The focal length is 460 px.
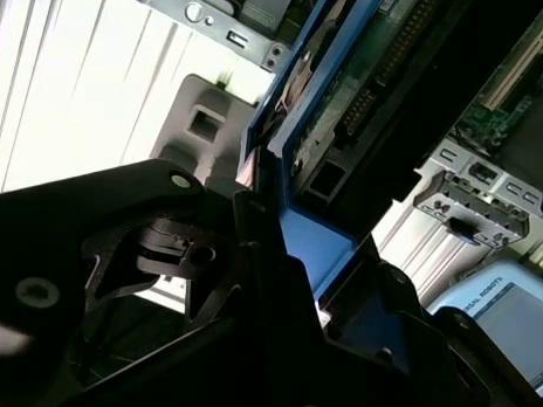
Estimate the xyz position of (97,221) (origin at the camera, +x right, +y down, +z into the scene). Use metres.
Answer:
(-0.032, 0.003, 0.086)

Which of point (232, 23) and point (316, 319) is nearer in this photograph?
point (316, 319)

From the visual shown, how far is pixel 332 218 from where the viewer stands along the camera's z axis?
0.14 meters

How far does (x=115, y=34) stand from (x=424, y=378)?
424mm

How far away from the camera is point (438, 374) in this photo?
0.09 m

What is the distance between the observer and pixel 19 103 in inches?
17.88

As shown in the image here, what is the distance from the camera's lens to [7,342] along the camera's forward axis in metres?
0.06

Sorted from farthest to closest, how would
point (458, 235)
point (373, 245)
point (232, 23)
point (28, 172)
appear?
point (28, 172), point (458, 235), point (232, 23), point (373, 245)

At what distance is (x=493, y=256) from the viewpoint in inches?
20.58

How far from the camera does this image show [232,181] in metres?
0.13

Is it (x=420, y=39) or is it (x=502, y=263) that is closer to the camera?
(x=420, y=39)

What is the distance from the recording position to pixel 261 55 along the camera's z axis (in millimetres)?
266

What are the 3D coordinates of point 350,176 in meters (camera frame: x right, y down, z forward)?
(0.022, -0.008, 0.131)

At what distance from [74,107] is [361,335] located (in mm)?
422

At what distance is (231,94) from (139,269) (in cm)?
36.4

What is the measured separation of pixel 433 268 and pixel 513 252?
0.299 ft

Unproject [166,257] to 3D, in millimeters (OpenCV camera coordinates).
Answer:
(-24, 13, 107)

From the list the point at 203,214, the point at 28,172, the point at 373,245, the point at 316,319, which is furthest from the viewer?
the point at 28,172

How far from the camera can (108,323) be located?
1392 mm

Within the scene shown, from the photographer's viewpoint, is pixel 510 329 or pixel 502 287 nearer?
pixel 502 287

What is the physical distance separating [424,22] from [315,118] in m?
0.04

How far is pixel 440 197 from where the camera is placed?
0.35 metres

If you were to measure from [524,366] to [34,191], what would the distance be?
25.68 inches
